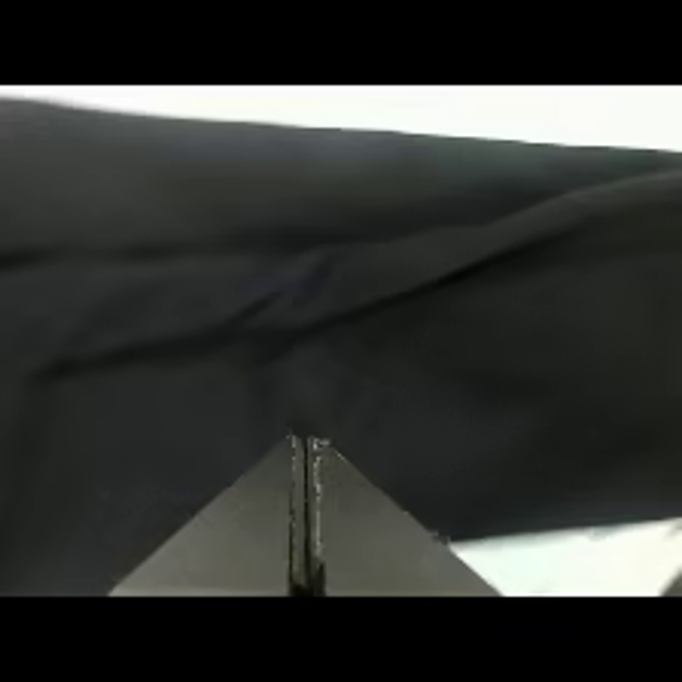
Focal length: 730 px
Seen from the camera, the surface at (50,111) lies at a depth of 25.6 cm.
